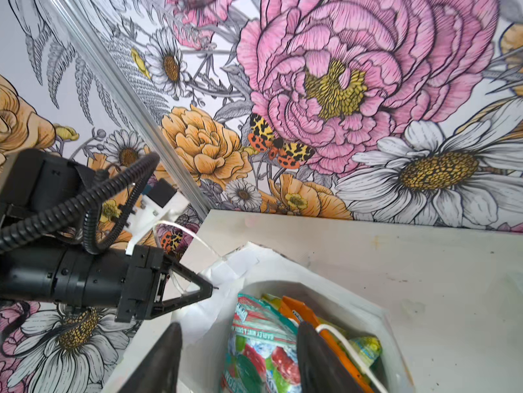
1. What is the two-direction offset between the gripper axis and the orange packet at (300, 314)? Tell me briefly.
Move the gripper 7.9 centimetres right and 15.9 centimetres down.
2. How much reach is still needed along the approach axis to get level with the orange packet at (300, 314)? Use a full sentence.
Along the tool axis, the orange packet at (300, 314) sits beyond the tool tip by 13.6 centimetres.
